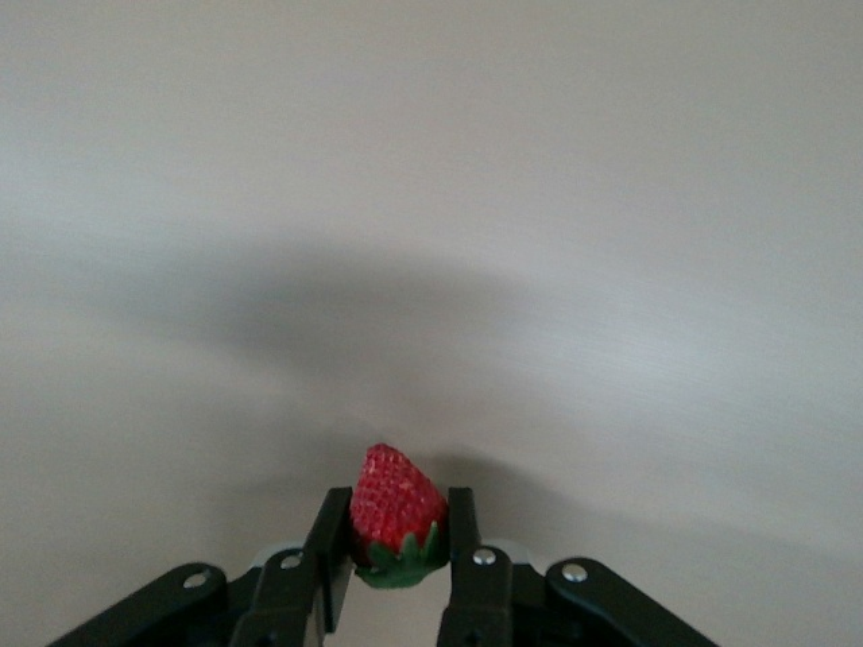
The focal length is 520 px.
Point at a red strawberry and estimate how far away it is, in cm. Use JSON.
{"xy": [397, 506], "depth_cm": 13.7}
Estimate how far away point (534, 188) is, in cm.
17.6
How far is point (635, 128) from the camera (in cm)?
17.3
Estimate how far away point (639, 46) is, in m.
0.171
